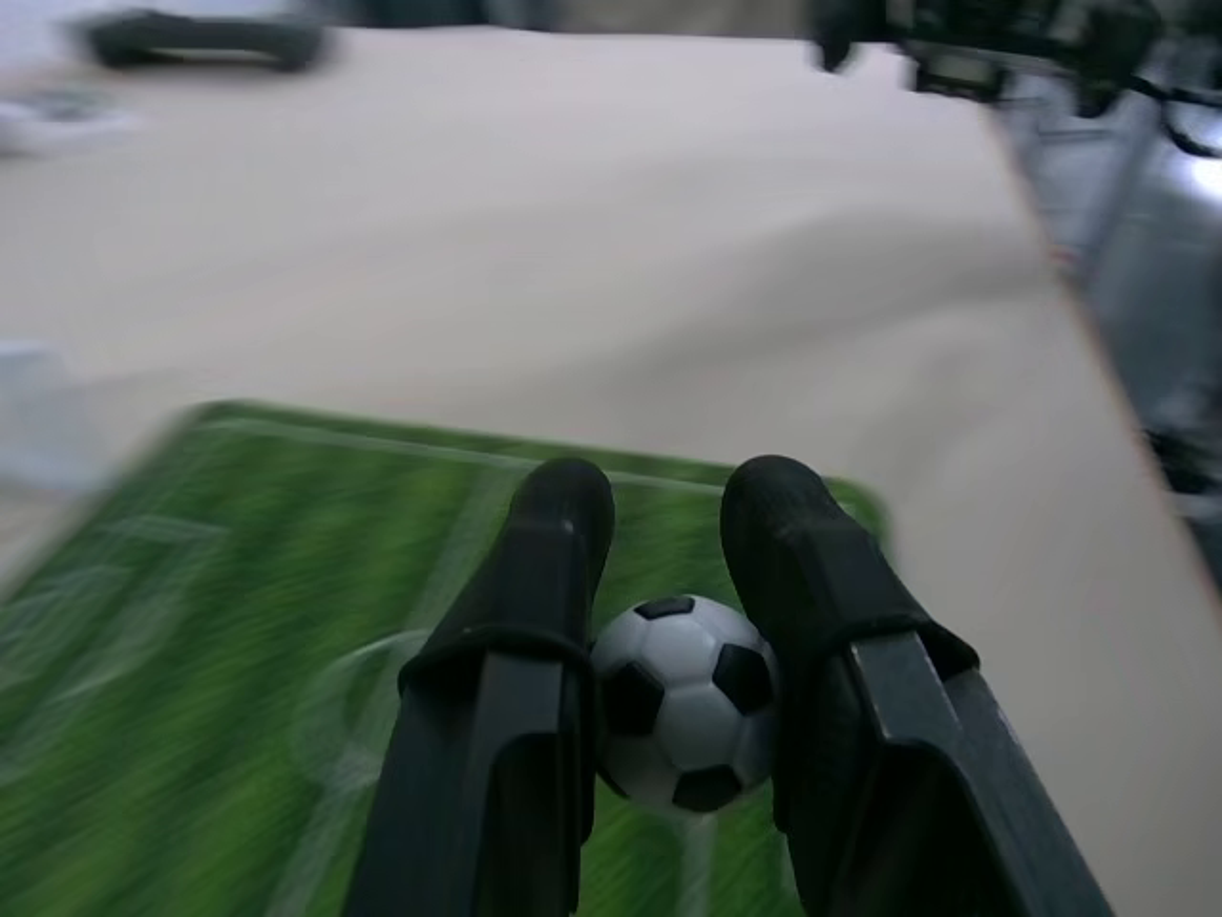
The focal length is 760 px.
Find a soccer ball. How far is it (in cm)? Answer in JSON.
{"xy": [684, 696], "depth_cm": 7.3}
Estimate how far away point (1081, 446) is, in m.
0.245
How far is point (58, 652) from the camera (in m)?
0.197
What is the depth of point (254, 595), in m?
0.209
